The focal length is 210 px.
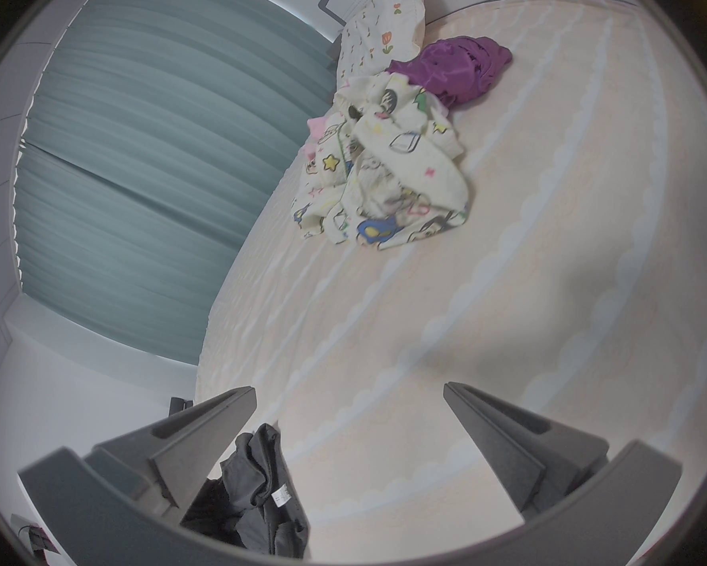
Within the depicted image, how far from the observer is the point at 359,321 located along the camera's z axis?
20.3 cm

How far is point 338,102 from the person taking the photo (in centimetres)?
22.0

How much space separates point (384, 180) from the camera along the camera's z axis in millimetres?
185

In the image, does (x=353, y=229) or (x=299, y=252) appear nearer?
(x=353, y=229)

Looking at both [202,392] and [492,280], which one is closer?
[492,280]

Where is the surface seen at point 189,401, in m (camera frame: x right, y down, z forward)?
(-1.775, 1.287, 1.647)

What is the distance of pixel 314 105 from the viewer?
1119mm

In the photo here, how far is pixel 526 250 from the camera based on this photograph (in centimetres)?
11.3

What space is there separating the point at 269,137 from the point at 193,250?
1.039 metres

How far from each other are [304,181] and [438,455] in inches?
15.20

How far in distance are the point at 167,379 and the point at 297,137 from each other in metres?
2.684

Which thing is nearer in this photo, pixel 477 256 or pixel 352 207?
pixel 477 256

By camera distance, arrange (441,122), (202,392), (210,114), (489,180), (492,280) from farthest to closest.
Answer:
(210,114) > (202,392) > (441,122) > (489,180) > (492,280)

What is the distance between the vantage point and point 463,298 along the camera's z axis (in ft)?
0.448

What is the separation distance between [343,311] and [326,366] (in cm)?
6.4

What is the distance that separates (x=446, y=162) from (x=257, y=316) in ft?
1.457

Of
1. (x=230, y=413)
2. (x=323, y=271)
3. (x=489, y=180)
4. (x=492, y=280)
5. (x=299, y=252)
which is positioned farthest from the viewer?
(x=299, y=252)

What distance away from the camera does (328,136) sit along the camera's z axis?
0.815 ft

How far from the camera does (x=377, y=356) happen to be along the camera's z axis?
0.172 meters

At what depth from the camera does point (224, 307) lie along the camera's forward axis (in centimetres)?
85.6

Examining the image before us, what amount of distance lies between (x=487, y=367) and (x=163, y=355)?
2.880 meters

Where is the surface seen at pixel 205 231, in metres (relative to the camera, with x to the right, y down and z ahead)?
(-1.112, -0.398, 1.319)

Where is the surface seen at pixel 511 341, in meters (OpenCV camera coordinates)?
(0.095, 0.034, 0.103)
